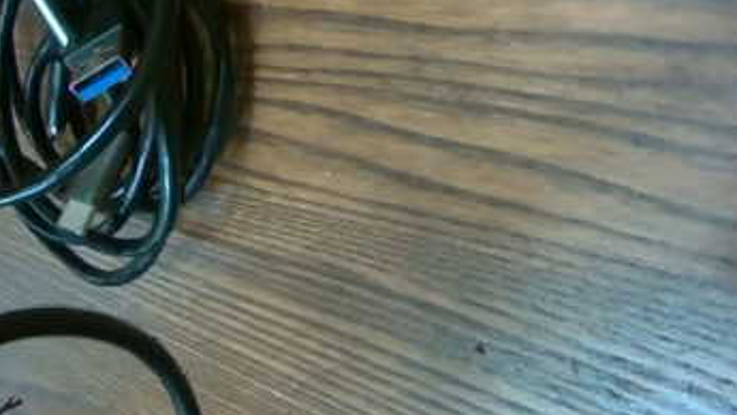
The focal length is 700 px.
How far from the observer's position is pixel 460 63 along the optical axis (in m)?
0.14

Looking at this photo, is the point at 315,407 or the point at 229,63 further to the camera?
the point at 315,407

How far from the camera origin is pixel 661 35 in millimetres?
116

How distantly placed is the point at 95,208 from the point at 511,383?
105 millimetres

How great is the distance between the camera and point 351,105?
155 mm

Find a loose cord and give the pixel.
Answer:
[67,324]

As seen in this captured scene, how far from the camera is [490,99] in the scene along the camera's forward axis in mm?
136

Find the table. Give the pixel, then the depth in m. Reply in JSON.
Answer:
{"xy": [665, 148], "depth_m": 0.120}

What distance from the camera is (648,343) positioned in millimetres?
132

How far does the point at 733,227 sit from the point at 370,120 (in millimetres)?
72

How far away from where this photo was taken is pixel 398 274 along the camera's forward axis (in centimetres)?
16.0

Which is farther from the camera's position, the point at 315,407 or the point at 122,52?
the point at 315,407

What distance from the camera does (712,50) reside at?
0.11 m

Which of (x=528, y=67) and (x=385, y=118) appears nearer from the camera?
(x=528, y=67)

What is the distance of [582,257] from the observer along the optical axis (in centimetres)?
13.4

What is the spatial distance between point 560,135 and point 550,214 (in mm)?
16

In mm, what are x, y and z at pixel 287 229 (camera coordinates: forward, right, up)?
(177, -21, -6)

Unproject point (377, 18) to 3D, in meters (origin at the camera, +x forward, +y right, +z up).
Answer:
(0.145, 0.002, 0.039)

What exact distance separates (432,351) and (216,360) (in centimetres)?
8.0
